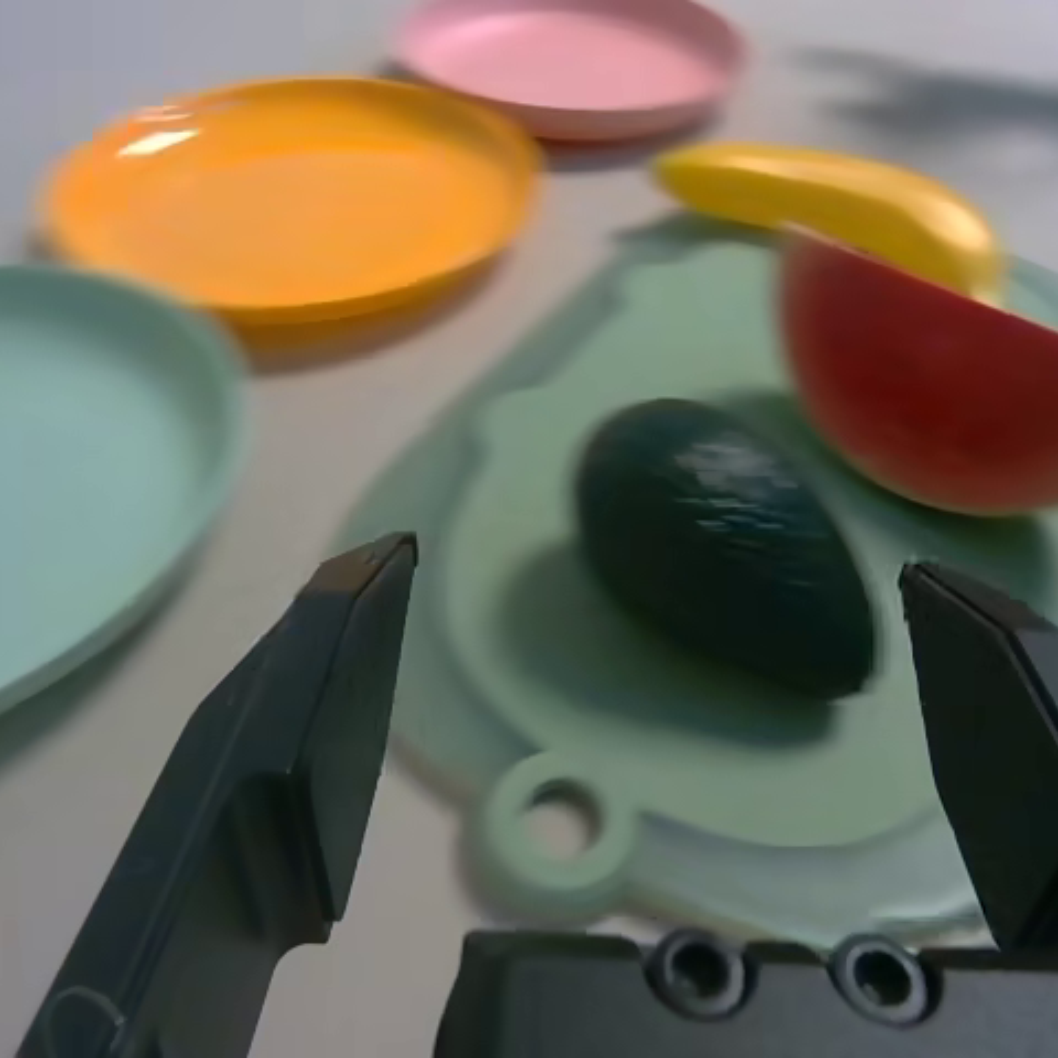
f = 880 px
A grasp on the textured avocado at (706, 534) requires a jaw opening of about 1.9 inches.
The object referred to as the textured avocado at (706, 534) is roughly 3.1 inches long.
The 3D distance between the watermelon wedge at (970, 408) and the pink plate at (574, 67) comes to 14.5 inches.
